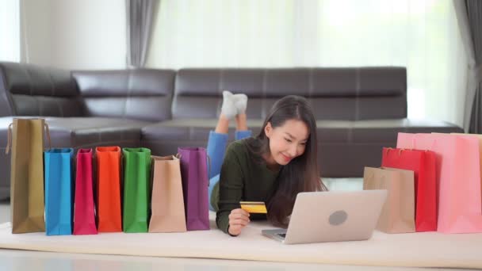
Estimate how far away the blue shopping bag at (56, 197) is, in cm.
374.5
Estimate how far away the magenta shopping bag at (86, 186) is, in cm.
376.4
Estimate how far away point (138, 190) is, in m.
3.795
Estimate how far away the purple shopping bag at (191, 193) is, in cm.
382.5
